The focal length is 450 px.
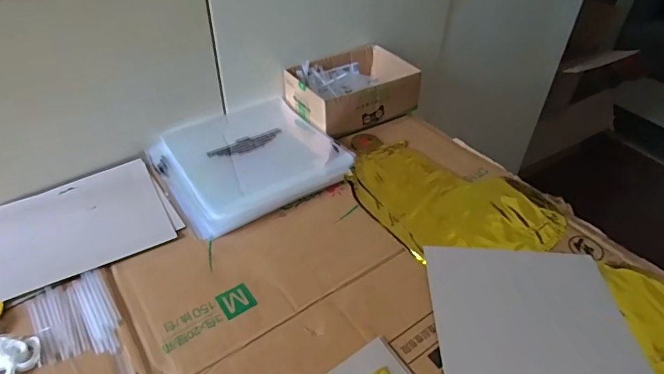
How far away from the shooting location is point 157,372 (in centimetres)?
41.2

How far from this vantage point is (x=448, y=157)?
26.34 inches

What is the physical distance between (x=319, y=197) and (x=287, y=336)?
20.0cm

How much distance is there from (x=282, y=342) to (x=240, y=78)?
448mm

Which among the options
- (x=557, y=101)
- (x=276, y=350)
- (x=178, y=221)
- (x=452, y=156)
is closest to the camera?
(x=276, y=350)

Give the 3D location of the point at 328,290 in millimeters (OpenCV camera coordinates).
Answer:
(-4, 108, 479)

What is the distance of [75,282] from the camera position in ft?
1.579

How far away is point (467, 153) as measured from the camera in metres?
0.668

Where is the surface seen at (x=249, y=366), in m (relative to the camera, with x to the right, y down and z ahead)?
(-0.076, 0.165, 0.419)

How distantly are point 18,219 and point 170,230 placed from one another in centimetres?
19.3

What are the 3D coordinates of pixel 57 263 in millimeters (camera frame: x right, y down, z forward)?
(-305, 85, 498)

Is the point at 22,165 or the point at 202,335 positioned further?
the point at 22,165

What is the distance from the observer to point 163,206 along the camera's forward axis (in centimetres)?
57.1

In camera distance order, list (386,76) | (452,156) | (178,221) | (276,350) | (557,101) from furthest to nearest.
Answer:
(557,101) → (386,76) → (452,156) → (178,221) → (276,350)

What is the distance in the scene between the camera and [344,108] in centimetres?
65.7

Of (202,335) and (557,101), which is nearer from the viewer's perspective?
(202,335)

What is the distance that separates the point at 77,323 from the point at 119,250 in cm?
9.5

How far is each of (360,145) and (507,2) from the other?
841 millimetres

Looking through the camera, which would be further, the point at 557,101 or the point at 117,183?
the point at 557,101

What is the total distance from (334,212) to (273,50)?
0.331 m

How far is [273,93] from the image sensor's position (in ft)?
2.487

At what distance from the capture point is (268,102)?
0.757m

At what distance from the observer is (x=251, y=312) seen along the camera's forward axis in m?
0.460
